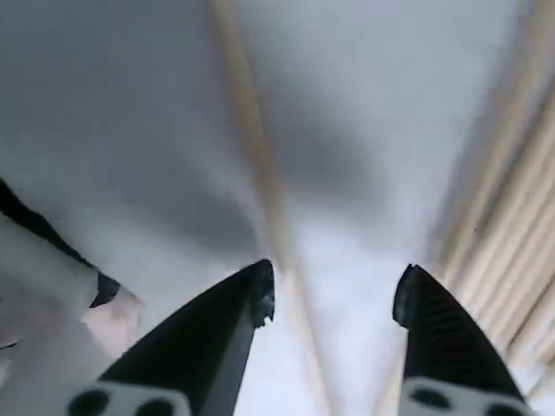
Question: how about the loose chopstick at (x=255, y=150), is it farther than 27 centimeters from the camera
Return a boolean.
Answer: False

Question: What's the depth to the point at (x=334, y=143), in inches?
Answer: Looks like 5.1 inches.

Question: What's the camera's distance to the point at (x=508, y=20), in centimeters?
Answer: 11.2 centimeters or so.

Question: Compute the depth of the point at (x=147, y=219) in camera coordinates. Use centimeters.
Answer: It's roughly 14.8 centimeters from the lens.

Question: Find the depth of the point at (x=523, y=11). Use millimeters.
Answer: The camera is 111 millimeters from the point at (x=523, y=11).

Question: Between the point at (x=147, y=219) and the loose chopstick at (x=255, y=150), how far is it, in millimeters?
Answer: Just about 47 millimeters.

